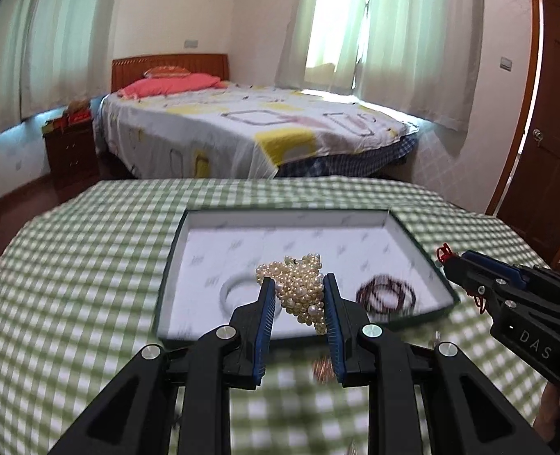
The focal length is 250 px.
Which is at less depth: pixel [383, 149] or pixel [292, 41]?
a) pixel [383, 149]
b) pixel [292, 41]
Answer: a)
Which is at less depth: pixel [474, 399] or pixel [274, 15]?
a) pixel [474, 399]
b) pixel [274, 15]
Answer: a)
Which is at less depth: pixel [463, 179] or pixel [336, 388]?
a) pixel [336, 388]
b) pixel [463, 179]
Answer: a)
